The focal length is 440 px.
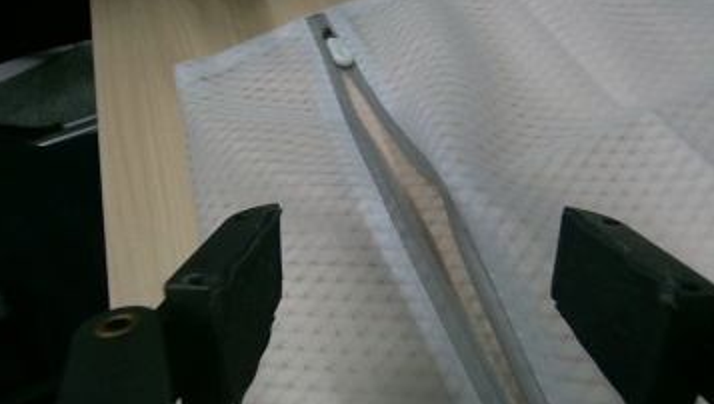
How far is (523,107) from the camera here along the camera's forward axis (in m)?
0.193

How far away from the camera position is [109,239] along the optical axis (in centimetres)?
19.0

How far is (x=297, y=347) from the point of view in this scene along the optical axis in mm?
151

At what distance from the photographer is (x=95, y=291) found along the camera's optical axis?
0.790ft

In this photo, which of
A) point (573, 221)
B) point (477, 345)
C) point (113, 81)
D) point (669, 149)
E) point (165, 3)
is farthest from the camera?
point (165, 3)

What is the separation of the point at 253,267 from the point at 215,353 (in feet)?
0.057

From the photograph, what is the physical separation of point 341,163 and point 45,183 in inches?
7.27

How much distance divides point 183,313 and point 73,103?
56.28 inches

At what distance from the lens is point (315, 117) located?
0.682 ft

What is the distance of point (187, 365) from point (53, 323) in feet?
0.707

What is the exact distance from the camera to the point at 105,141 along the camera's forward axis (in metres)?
0.221

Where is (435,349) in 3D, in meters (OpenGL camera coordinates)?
(0.026, -0.049, -0.144)

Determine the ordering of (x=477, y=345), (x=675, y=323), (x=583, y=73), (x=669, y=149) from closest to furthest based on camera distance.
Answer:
(x=675, y=323) → (x=477, y=345) → (x=669, y=149) → (x=583, y=73)

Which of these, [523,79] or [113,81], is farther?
[113,81]

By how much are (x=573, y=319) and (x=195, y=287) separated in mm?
76

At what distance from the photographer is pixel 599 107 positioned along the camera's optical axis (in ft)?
0.614

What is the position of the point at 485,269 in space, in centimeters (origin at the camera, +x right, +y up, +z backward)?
(4.6, -2.4, -15.5)

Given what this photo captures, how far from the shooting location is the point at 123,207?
0.652 feet

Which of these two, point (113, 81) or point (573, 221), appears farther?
point (113, 81)

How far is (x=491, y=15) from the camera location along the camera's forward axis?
0.232 metres

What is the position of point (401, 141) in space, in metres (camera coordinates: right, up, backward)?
(0.020, 0.027, -0.192)

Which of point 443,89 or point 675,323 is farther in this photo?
point 443,89

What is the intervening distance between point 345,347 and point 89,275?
0.169 metres
